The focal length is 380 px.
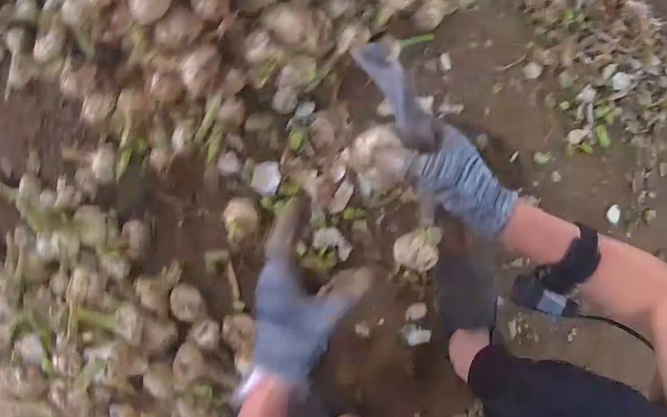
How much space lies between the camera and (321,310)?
0.299 meters

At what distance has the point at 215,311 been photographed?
1.652 ft

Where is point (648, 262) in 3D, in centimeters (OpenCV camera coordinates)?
(28.7, 5.6, 25.7)

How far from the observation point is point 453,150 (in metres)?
0.318

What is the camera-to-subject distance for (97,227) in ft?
1.495

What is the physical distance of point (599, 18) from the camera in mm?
428

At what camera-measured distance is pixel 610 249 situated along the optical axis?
275mm

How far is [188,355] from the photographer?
44.7cm

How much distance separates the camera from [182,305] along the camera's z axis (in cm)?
47.2

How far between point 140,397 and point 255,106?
439 mm

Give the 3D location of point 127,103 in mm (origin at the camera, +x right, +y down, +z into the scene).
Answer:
(-279, -135, 438)

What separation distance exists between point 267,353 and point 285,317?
36 mm

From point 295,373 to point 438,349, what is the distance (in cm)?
31.3

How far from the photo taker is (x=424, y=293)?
1.734ft

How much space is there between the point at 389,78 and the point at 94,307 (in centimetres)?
45.3

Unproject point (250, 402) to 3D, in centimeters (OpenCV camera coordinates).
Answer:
(-7.3, 16.5, 28.7)
